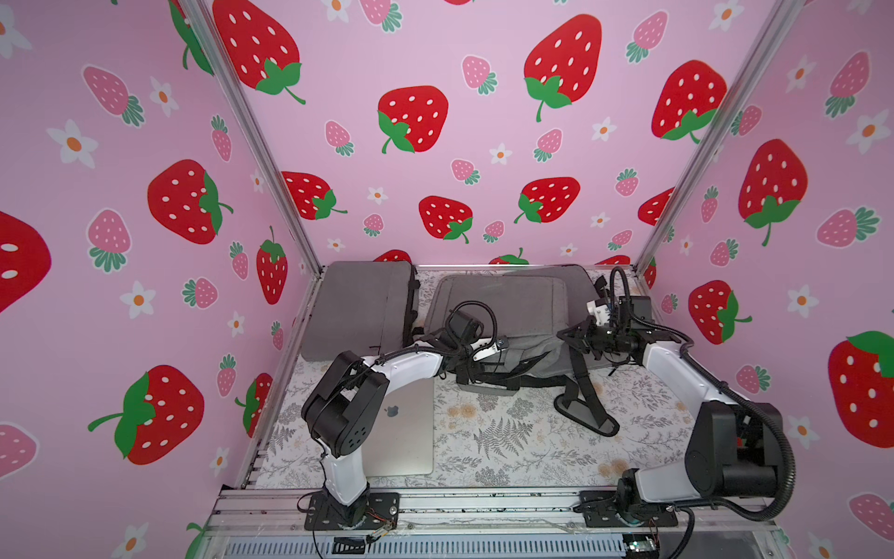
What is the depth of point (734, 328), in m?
0.843
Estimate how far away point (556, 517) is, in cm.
74.7
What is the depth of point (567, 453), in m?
0.837
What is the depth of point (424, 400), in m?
0.916
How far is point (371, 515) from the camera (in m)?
0.745
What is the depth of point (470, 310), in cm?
78.6
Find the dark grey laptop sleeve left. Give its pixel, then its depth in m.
(353, 296), 1.201 m
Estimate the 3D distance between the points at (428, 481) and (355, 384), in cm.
40.0
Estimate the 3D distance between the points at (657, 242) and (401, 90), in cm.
92.9
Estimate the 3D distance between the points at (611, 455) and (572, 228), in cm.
70.0
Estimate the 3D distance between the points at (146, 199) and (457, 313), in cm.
61.0
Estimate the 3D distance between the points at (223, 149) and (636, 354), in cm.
101.2
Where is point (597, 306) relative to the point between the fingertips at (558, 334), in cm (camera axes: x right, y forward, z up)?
8.9, -3.0, 7.1
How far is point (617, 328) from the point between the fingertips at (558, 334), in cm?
15.0
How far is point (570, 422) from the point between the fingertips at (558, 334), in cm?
23.2
